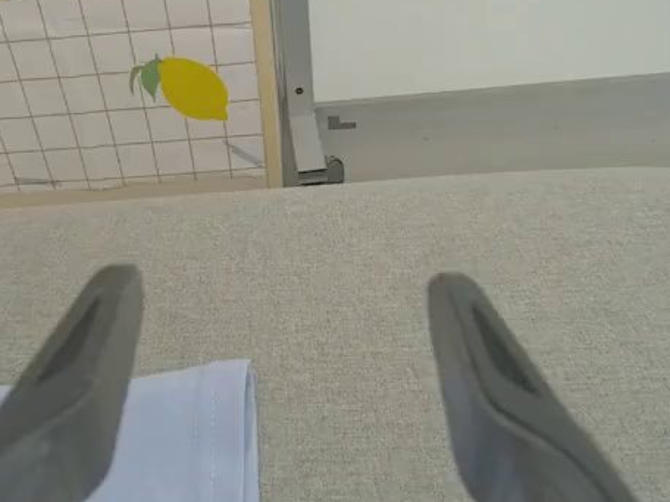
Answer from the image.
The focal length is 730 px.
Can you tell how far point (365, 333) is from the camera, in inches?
That's 12.8 inches.
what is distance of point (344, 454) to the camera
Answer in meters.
That's 0.274 meters.
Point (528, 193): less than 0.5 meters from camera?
yes
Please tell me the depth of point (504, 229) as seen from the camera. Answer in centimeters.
Somewhere near 38.8 centimeters.
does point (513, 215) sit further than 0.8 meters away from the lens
no
